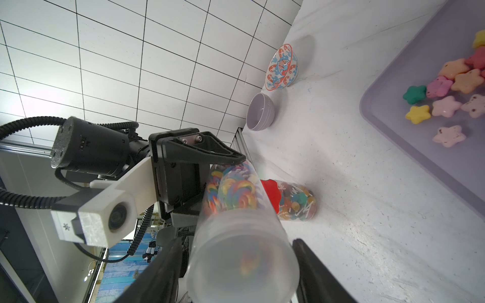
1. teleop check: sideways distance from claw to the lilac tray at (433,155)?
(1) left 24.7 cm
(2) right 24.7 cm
2
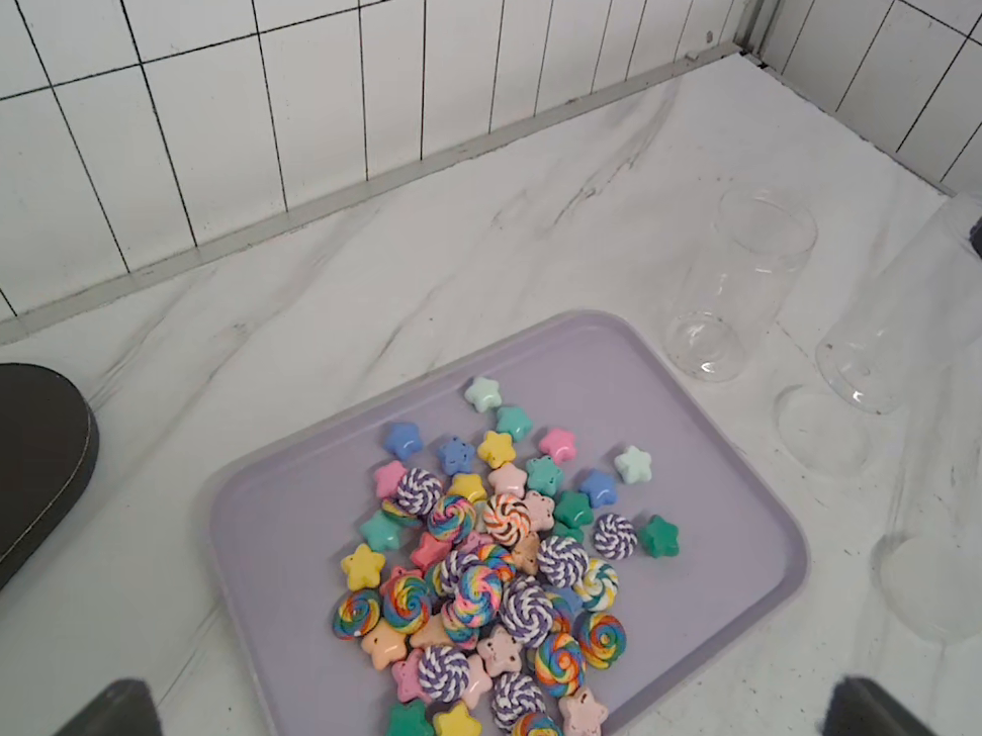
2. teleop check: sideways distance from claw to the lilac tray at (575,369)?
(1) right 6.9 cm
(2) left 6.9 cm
1
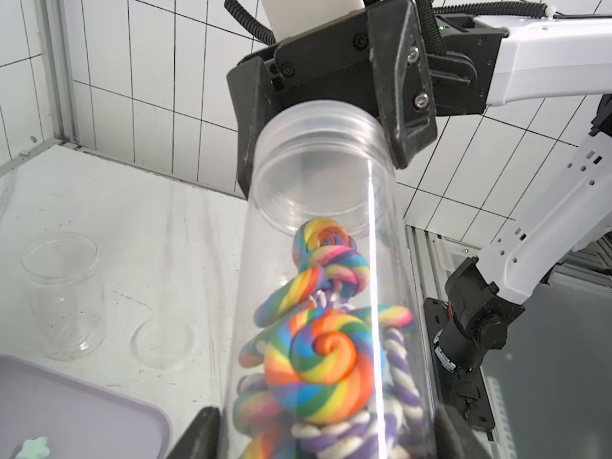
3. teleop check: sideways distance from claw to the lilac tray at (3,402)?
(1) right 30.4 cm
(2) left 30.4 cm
2
